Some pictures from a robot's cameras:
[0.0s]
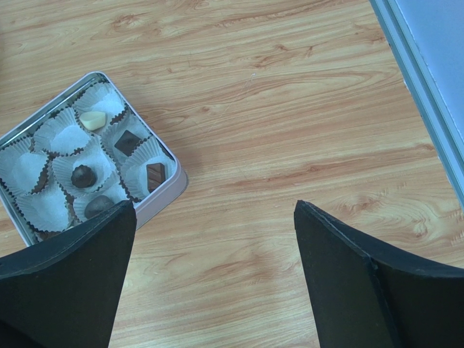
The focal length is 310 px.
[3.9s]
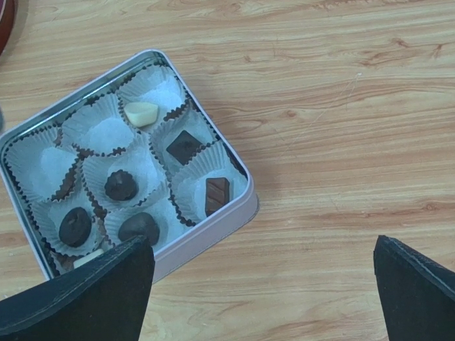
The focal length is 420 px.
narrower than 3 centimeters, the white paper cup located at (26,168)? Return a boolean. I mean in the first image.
false
